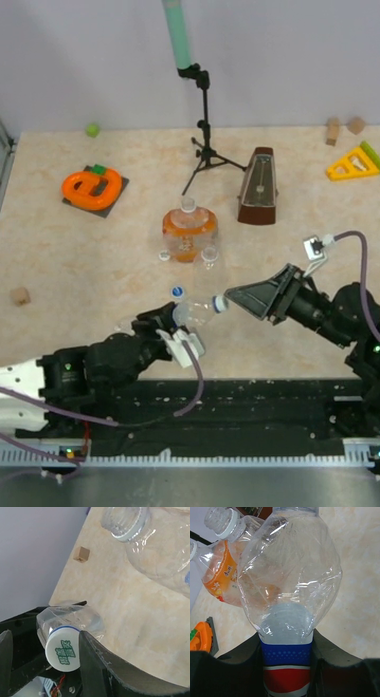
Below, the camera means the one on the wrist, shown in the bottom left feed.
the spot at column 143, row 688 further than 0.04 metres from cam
Yes
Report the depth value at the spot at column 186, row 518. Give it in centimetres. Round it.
19 centimetres
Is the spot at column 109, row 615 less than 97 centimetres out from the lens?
Yes
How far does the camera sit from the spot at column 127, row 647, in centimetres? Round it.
41 centimetres
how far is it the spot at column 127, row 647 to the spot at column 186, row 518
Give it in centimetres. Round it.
27 centimetres
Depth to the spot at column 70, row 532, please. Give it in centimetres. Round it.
78 centimetres
